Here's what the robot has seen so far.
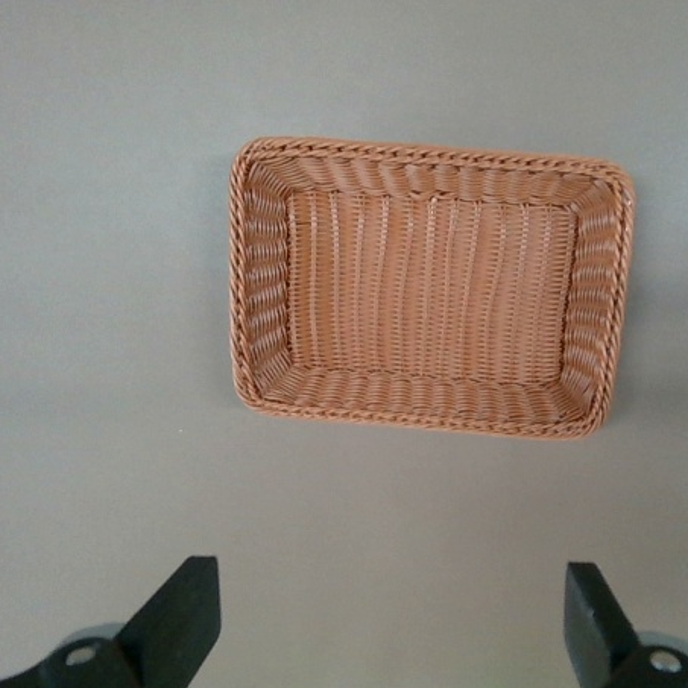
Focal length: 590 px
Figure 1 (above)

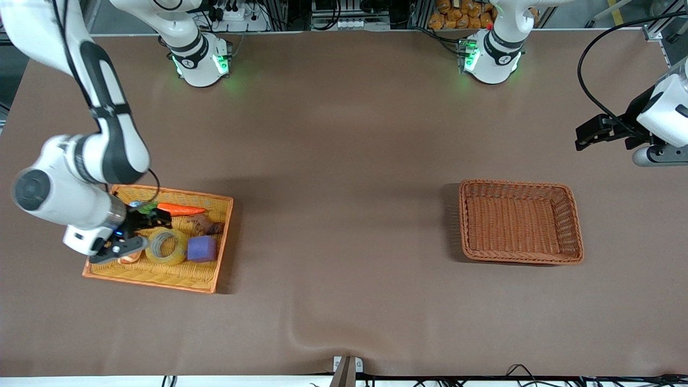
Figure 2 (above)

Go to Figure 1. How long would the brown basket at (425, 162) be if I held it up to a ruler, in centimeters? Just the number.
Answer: 34.4
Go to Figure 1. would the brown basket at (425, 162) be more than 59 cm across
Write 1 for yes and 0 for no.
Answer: 0
